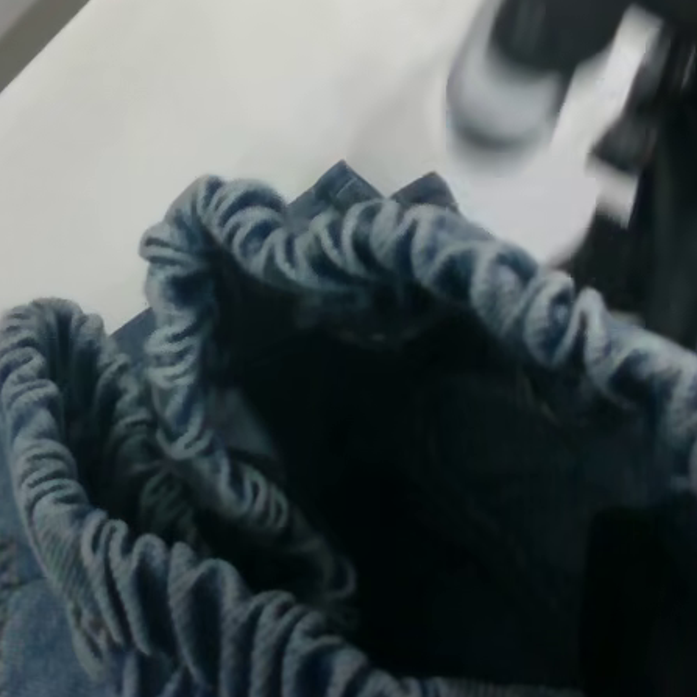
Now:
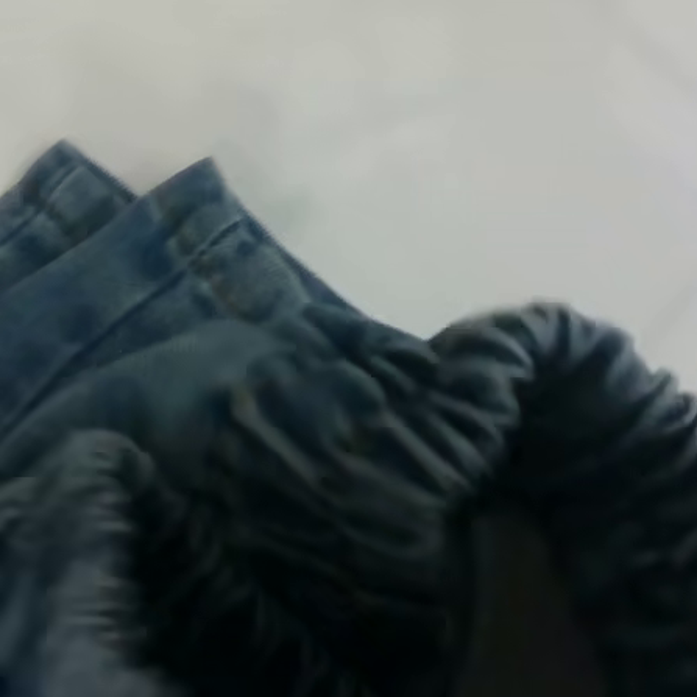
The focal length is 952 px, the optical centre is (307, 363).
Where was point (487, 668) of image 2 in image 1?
on the gripper
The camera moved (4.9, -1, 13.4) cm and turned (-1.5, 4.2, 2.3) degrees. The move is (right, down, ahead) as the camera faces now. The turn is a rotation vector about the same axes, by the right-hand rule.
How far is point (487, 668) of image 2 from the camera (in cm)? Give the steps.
Same point in image 1: it moves with the camera, so can't triangulate
Estimated depth ≈ 9.0 cm
